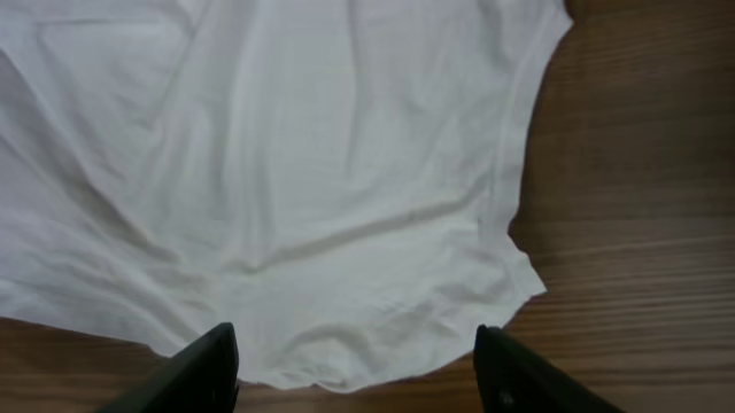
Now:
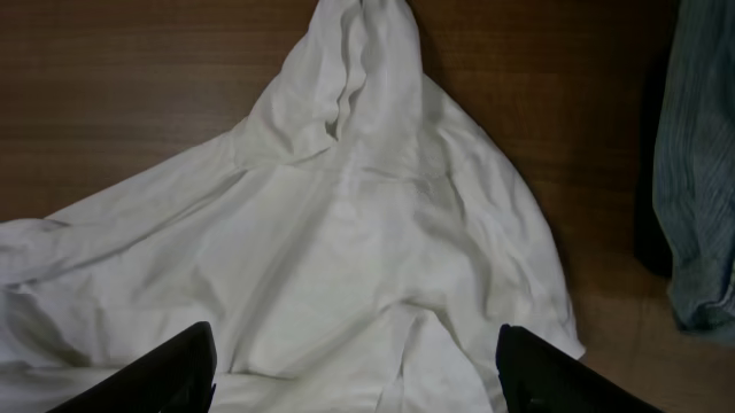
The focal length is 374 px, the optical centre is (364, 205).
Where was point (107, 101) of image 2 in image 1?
out of view
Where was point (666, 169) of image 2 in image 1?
out of view
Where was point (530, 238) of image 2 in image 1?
out of view
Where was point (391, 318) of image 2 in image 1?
[352, 76]
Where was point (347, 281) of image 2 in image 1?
[300, 56]
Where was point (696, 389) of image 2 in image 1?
[642, 28]
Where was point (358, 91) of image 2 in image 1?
out of view
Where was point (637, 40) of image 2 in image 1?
out of view
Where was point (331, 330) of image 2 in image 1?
[303, 112]
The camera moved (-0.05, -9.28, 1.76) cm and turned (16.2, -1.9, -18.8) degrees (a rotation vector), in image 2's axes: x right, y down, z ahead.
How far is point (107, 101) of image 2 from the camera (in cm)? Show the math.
Match in image 1: out of view, so can't triangulate
Estimated depth ≈ 32.0 cm
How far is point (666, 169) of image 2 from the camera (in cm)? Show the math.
Match in image 1: out of view, so can't triangulate
Estimated depth ≈ 19.7 cm
